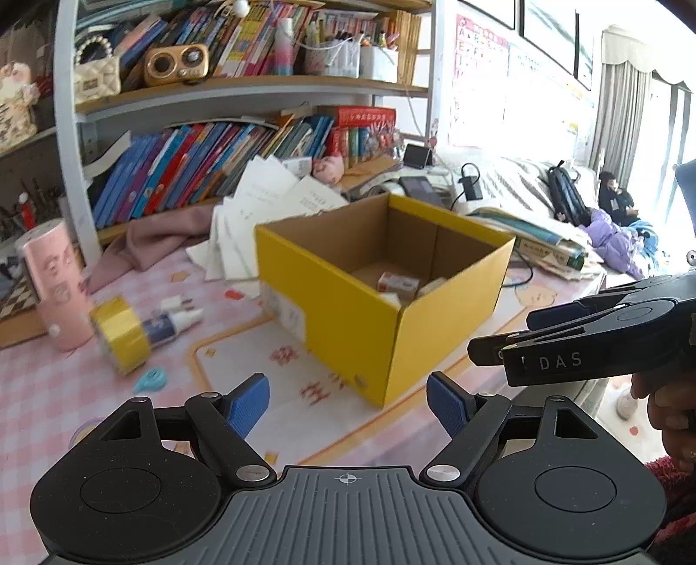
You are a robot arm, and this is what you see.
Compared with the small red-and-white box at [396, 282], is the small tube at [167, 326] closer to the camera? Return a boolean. true
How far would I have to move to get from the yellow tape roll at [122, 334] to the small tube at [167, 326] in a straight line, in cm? About 7.3 centimeters apart.
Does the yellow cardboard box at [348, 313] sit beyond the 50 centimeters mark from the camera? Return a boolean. false
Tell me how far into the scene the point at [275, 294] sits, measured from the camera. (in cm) Maybe 37.0 centimeters.
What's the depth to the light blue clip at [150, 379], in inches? 11.4 inches or so.
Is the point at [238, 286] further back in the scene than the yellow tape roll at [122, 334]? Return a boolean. true
